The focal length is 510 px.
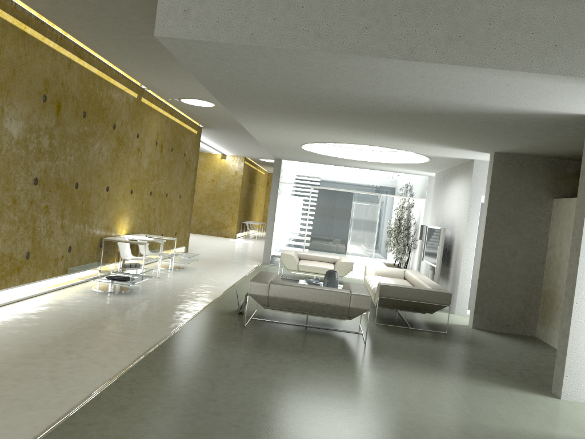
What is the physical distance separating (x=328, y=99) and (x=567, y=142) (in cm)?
311

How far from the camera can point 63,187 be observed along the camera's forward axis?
675cm

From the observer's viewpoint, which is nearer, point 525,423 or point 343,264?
point 525,423

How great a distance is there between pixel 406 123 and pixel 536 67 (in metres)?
2.56

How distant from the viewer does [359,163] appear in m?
11.6

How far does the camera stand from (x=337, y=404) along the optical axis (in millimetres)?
4004

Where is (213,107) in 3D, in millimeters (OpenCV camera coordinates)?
(-1570, -2232, 10123)

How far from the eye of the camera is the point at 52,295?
661cm

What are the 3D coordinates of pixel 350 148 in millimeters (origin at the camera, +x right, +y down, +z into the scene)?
(1251, -1523, 10933)

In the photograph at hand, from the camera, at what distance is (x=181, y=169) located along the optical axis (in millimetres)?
11973

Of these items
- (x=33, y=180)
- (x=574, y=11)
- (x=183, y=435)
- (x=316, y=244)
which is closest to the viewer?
(x=183, y=435)

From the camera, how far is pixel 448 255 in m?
9.70

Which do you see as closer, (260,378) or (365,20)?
(365,20)

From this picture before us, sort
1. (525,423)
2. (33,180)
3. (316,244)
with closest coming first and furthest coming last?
(525,423), (33,180), (316,244)

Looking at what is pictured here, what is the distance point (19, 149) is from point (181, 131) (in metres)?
6.00

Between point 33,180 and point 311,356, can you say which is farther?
point 33,180

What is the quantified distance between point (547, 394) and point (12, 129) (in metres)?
6.18

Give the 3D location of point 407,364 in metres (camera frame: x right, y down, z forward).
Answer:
(1.21, 1.53, 5.34)

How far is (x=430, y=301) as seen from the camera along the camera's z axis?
23.4 feet

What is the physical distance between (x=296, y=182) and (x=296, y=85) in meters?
7.94

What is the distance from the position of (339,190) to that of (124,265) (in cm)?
660

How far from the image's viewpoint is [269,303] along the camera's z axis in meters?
6.18

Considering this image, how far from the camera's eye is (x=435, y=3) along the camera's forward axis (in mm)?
3788
